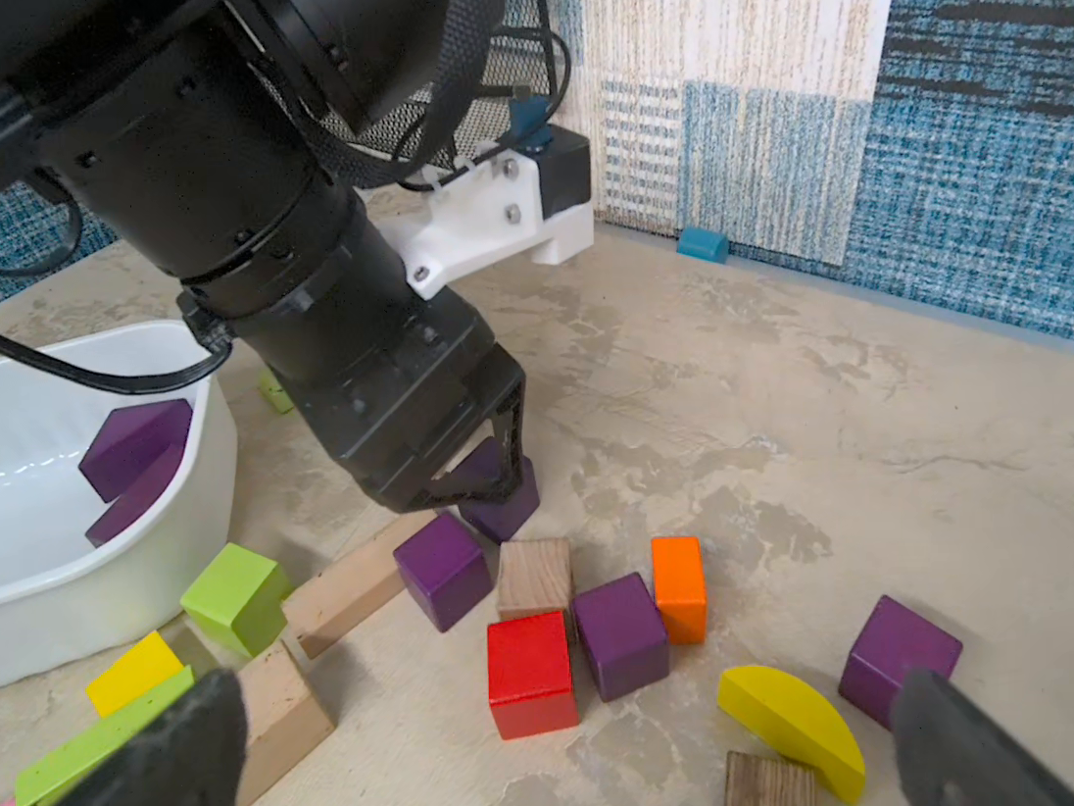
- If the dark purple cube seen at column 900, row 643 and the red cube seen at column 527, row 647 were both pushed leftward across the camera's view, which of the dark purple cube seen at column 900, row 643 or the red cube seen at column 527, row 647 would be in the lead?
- The red cube
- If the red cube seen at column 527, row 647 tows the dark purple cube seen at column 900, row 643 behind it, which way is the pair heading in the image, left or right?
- Left
